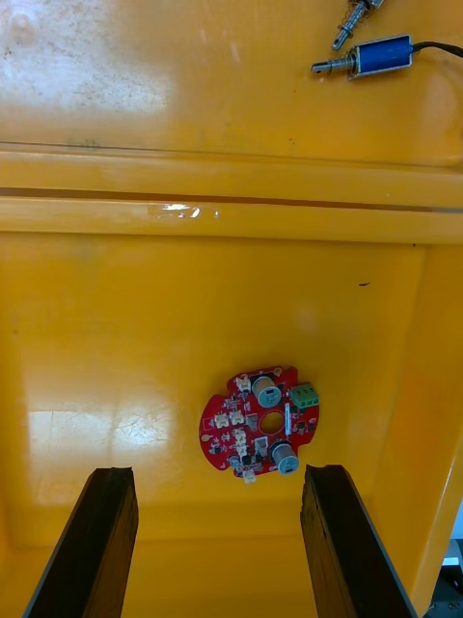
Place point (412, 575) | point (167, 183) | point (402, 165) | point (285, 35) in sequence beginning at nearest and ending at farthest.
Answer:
point (167, 183), point (285, 35), point (402, 165), point (412, 575)

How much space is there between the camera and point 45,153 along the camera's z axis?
16.7 centimetres

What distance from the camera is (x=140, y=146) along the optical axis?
21.4cm

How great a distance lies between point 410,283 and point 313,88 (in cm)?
13.9

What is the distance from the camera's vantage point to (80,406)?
0.265 m

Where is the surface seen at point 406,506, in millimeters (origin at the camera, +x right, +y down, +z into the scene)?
(134, 151, 273)

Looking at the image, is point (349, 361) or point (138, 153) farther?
point (349, 361)

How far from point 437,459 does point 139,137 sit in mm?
270

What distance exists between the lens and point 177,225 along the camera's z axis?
0.182 metres

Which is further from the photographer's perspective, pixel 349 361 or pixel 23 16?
pixel 349 361

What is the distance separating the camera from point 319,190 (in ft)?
0.566

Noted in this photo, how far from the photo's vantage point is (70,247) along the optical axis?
0.751 feet

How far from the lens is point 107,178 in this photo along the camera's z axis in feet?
0.562

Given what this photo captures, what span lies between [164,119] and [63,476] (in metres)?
0.261

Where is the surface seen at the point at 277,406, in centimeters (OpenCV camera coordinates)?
(3.9, 7.6, 27.0)

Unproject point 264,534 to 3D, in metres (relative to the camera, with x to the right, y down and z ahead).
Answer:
(0.036, 0.201, 0.322)

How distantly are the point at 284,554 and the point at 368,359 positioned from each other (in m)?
0.183

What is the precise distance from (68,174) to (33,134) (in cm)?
6.2

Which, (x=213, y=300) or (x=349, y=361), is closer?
(x=213, y=300)

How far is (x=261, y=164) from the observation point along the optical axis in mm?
172

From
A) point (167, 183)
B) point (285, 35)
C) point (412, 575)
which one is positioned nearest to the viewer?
point (167, 183)

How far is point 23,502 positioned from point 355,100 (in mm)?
363

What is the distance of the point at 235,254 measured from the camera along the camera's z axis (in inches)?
9.40
